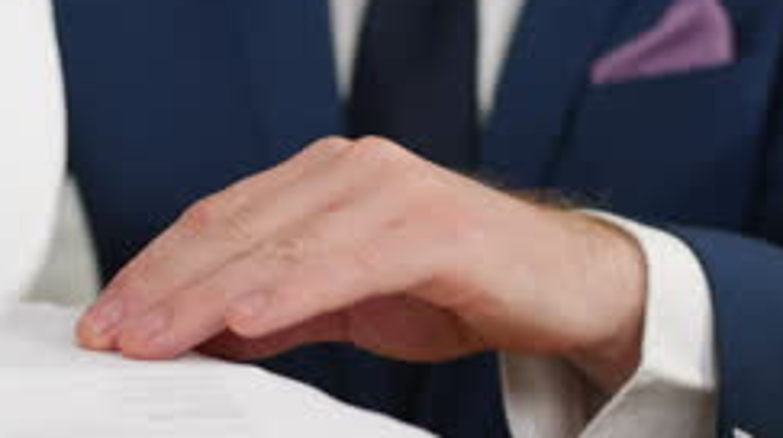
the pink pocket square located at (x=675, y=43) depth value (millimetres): 1114
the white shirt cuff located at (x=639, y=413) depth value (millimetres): 773
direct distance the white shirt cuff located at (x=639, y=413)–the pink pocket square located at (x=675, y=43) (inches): 14.9
